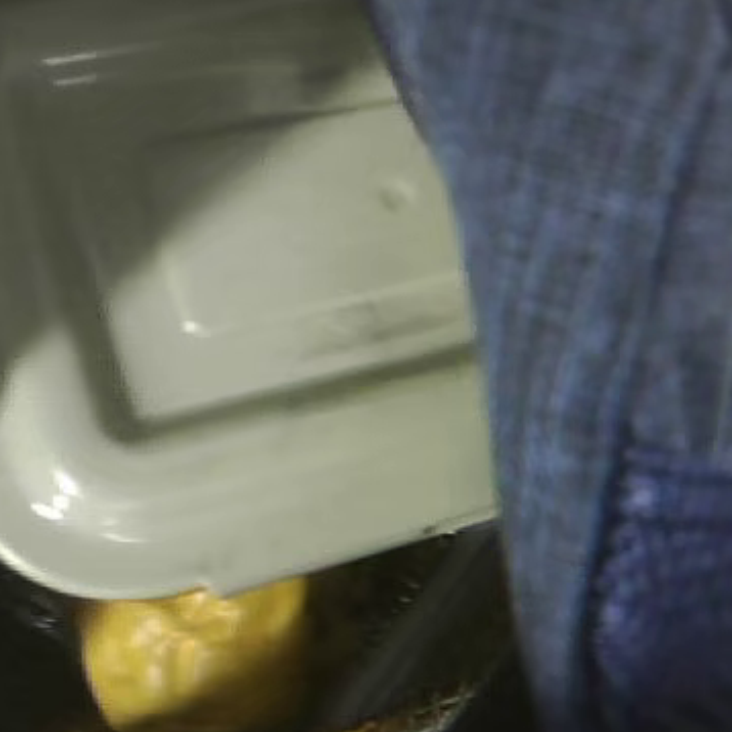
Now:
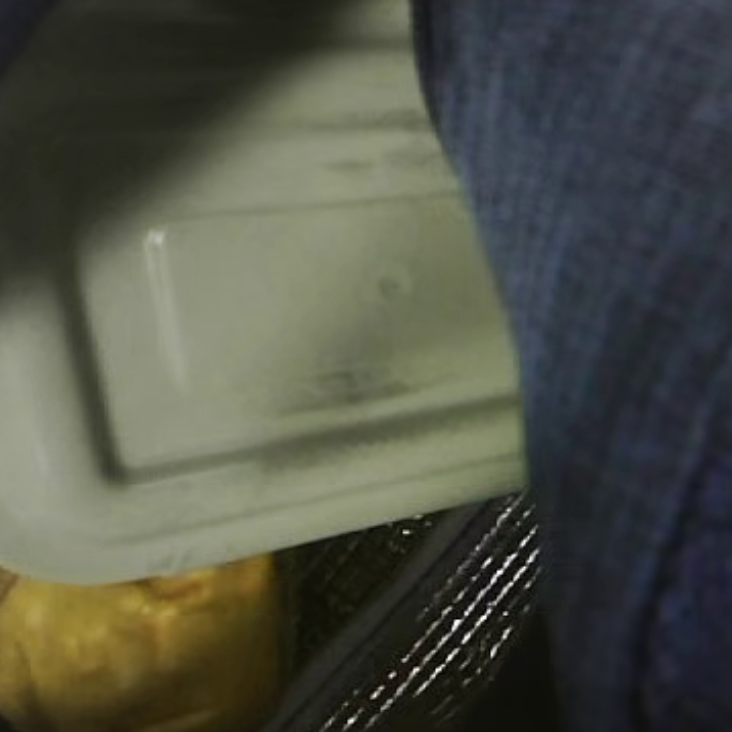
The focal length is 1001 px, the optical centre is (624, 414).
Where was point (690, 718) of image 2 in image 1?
on the gripper
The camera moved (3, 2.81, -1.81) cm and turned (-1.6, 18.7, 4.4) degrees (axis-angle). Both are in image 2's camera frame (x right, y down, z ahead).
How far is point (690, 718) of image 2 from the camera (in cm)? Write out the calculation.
In image 1: it moves with the camera, so can't triangulate
Depth ≈ 8.2 cm
